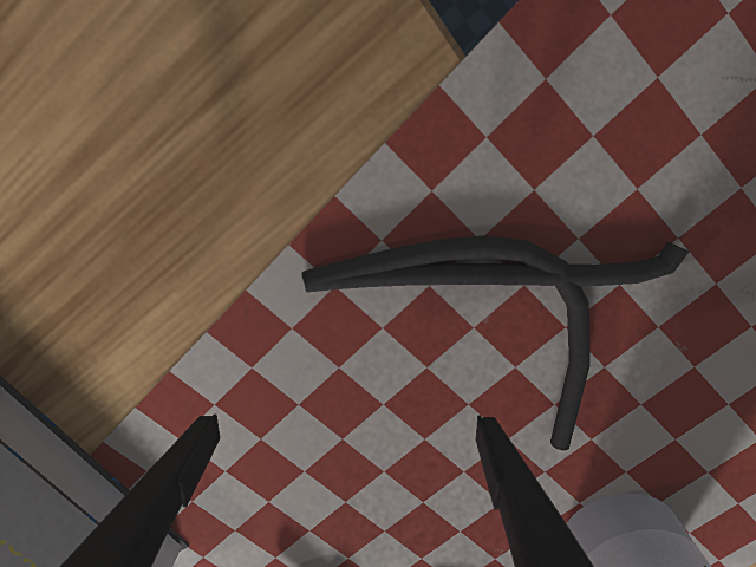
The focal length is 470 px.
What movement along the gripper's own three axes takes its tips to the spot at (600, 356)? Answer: Right by 7.6 cm, up by 0.4 cm, forward by 3.0 cm.
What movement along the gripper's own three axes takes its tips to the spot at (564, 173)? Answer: Right by 5.7 cm, up by 6.0 cm, forward by 3.0 cm.
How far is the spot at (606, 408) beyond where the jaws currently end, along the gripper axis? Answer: Around 3.0 cm.
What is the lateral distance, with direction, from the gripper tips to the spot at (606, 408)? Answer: Right by 8.1 cm.
